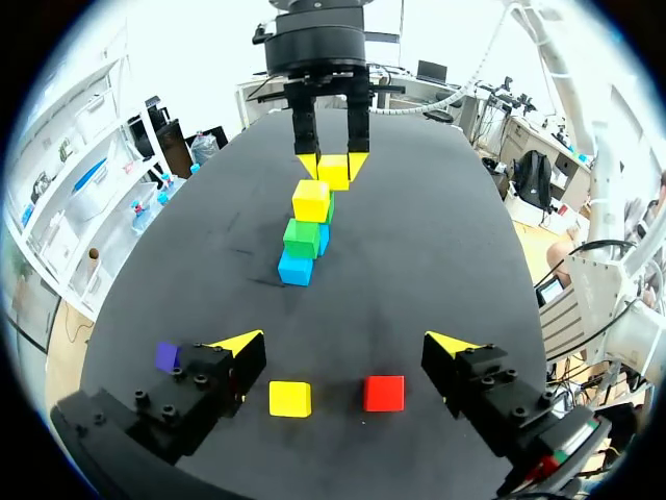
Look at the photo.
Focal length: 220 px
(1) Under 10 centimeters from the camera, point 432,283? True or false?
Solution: False
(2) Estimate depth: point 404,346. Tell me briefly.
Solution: 19.9 centimeters from the camera.
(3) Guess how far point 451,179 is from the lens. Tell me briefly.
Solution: About 38.0 centimeters.
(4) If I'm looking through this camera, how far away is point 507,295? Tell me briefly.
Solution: Roughly 22.8 centimeters.
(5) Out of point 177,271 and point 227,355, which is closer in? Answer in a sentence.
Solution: Point 227,355 is closest.
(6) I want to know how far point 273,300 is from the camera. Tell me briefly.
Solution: 22.9 centimeters or so.
